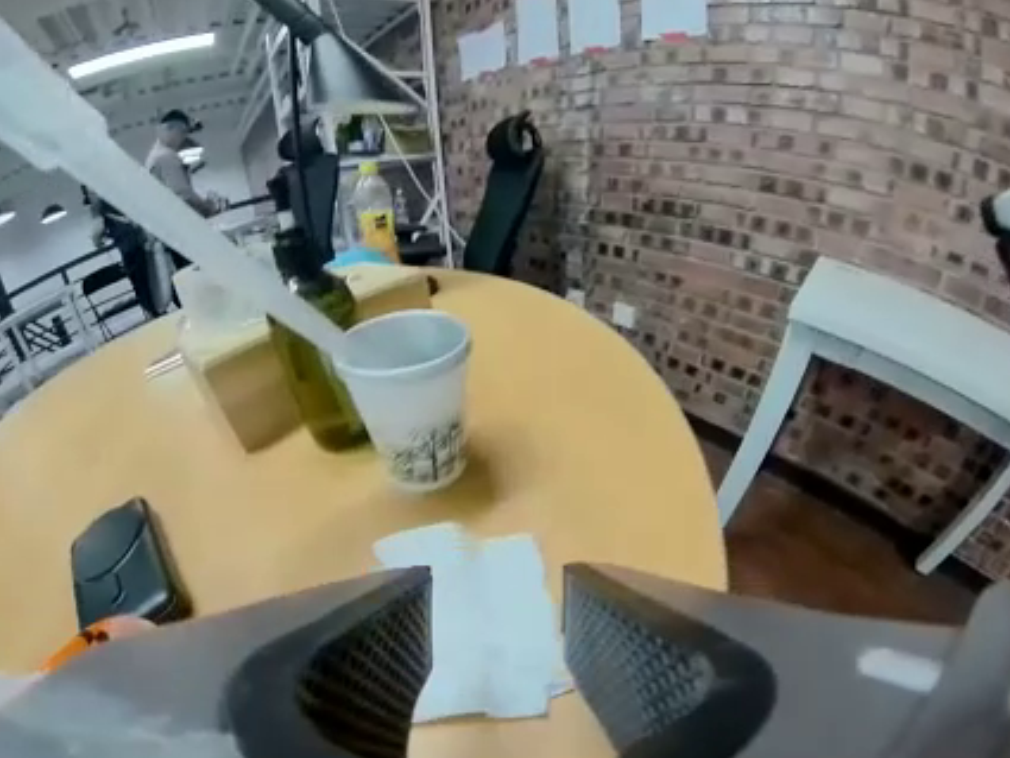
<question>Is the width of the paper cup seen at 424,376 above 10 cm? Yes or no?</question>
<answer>no</answer>
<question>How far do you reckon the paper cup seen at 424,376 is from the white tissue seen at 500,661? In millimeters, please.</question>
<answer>approx. 140 mm</answer>
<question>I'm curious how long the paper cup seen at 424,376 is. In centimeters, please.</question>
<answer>approx. 11.4 cm</answer>
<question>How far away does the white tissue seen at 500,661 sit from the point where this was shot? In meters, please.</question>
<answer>approx. 0.140 m</answer>
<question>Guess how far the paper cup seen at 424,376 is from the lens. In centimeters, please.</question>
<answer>approx. 17.7 cm</answer>
